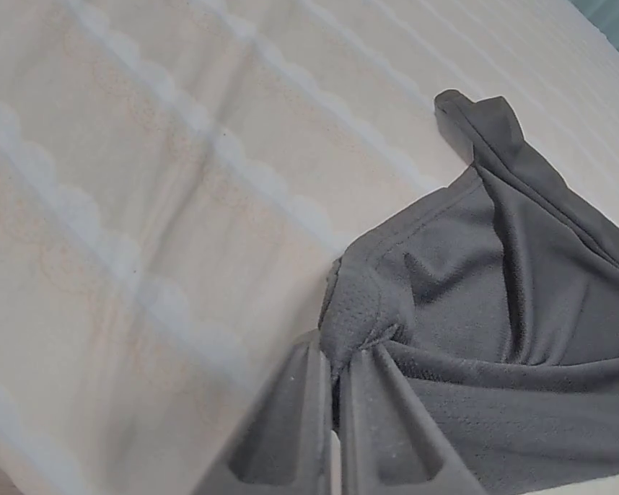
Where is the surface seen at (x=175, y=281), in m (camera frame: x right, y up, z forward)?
(-0.054, -0.015, 0.152)

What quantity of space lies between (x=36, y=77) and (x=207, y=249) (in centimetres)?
12.1

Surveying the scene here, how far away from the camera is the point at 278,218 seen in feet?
0.590

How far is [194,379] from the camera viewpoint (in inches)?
5.63

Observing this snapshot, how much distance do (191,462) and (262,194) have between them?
4.64 inches

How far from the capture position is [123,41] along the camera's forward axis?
17.3cm

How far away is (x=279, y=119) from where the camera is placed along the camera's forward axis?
19.9 cm

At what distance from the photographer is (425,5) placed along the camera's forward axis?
330 millimetres

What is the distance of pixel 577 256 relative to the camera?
257mm

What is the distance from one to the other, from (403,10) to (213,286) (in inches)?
12.29

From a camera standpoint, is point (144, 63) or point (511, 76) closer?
point (144, 63)

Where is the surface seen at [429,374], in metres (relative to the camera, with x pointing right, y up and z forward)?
(0.055, -0.062, 0.174)

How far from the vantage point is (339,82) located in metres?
0.229

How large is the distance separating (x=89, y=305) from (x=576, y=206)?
13.36 inches

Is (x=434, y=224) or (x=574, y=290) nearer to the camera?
(x=434, y=224)

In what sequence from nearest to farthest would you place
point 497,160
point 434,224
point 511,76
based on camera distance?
point 434,224 < point 497,160 < point 511,76

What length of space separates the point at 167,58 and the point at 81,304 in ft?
0.440

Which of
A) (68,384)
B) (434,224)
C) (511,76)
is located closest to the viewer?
(68,384)

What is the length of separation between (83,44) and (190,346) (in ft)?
0.530

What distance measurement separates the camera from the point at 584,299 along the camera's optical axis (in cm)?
25.0

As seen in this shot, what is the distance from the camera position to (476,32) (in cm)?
35.7

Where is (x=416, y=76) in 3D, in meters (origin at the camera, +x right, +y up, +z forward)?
(0.085, 0.133, 0.267)
